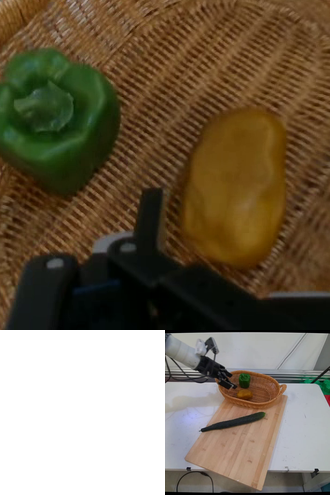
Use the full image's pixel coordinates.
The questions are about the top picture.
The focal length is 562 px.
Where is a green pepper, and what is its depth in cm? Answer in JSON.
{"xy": [50, 117], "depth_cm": 30.9}
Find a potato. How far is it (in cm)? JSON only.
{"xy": [237, 186], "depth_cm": 29.6}
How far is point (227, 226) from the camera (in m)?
0.290
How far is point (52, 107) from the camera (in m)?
0.308
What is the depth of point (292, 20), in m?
0.410
